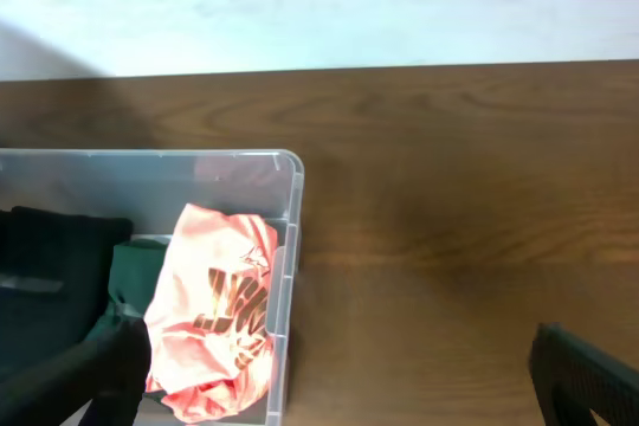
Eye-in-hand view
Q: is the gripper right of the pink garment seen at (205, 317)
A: yes
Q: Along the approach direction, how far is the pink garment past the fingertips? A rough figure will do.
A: about 23 cm
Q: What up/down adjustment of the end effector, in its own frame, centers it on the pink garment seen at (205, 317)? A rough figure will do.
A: down: 19 cm
